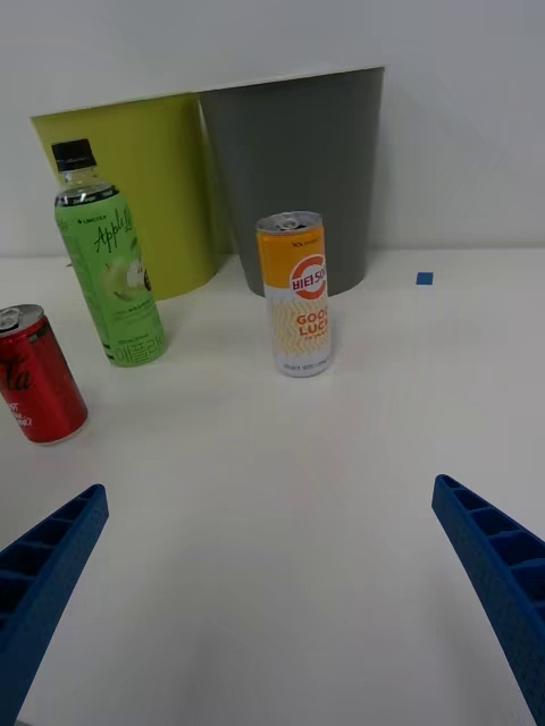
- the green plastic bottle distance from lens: 39.6 centimeters
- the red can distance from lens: 33.1 centimeters
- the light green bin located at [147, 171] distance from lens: 49.5 centimeters
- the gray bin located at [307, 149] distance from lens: 43.0 centimeters
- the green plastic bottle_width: 6.1 centimeters
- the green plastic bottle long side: 20.6 centimeters
